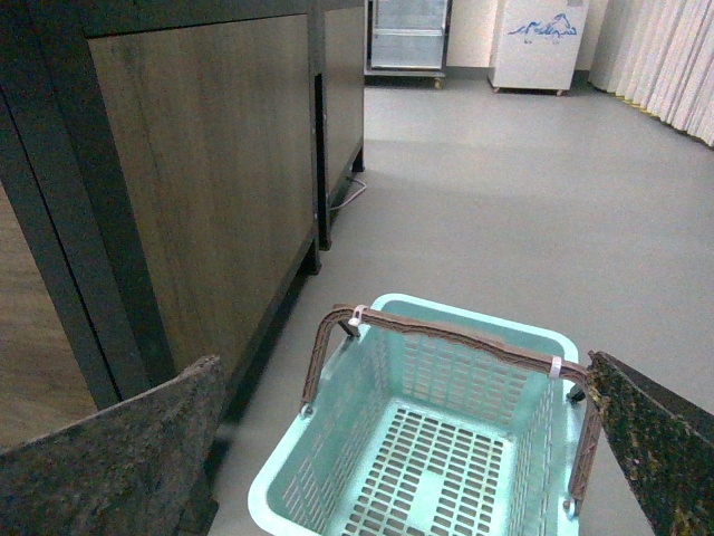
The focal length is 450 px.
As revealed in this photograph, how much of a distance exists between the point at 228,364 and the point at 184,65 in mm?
387

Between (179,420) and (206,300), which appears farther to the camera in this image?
(206,300)

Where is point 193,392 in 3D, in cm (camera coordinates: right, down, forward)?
(-3.1, 2.3, 8.6)

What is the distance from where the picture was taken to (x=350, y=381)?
0.570 meters

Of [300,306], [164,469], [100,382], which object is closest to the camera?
[164,469]

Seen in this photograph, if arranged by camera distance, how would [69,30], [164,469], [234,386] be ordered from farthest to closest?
1. [234,386]
2. [69,30]
3. [164,469]

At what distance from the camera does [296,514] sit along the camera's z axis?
47.2cm

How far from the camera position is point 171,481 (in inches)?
3.12

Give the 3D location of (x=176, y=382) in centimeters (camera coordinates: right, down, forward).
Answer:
(-3.3, 2.0, 8.2)

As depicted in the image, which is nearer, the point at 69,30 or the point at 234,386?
the point at 69,30

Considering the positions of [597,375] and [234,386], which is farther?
[234,386]

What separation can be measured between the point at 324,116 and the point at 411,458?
0.711 m

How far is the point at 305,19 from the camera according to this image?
32.75 inches

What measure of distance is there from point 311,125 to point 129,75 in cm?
61.7

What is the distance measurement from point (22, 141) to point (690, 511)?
38.5 centimetres

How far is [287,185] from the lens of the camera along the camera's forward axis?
824 mm

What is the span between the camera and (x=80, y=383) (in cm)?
42.6

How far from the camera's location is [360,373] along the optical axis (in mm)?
600

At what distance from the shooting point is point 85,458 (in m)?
0.064

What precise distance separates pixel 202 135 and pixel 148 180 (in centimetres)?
11.5

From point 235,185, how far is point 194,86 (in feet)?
0.497

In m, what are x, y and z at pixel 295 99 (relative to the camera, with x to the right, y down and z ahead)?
(-0.113, -0.321, 0.821)

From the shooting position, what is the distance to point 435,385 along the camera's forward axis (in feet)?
2.302
